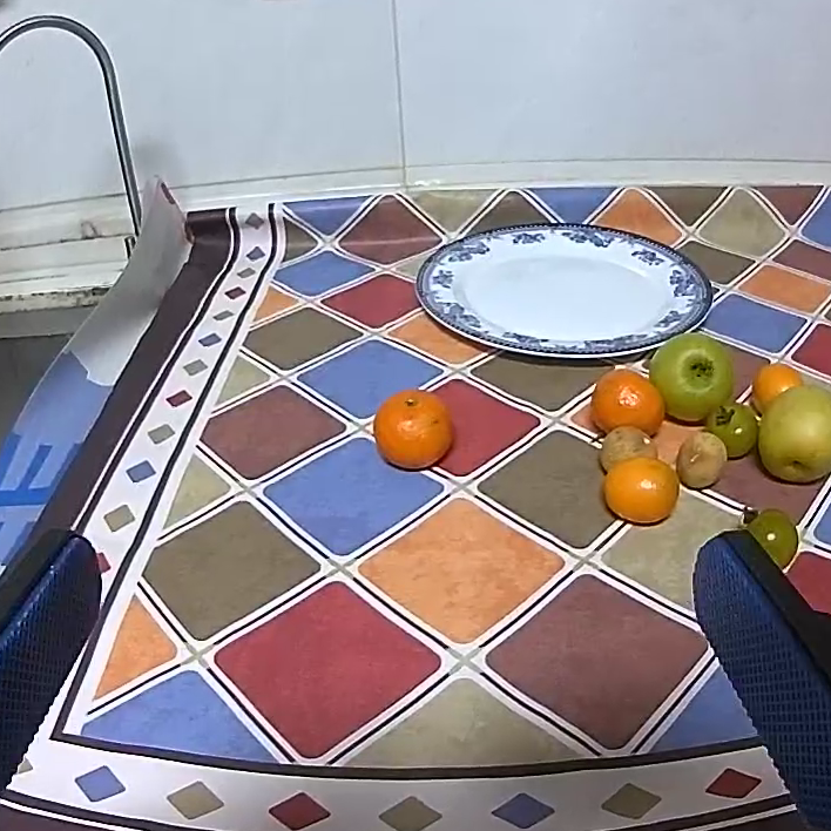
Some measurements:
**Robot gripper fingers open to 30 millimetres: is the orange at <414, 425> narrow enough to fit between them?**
No

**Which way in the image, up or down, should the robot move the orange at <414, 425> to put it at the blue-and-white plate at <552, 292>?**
Up

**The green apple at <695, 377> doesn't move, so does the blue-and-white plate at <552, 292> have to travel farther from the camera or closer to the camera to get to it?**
Closer

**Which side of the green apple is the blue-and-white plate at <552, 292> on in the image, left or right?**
Left

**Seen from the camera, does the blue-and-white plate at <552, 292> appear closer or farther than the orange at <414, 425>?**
Farther

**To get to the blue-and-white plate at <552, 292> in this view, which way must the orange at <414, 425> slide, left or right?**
Right

